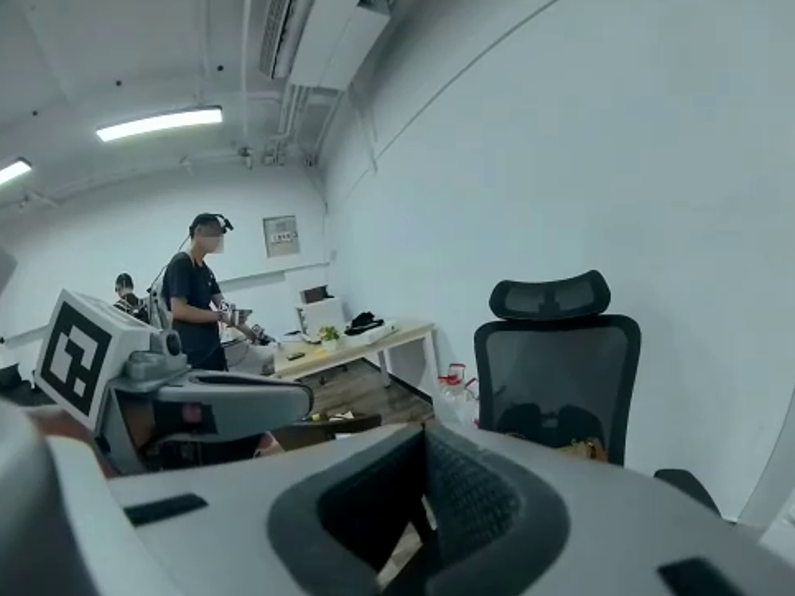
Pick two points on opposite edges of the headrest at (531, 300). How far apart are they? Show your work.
Actual size ≈ 34.9 cm
Opposite edges: (489, 305), (609, 291)
Apparent size = √((609 − 489)² + (305 − 291)²) = 121 px
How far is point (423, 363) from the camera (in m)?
1.920
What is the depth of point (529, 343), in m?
0.778
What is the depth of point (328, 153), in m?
2.891
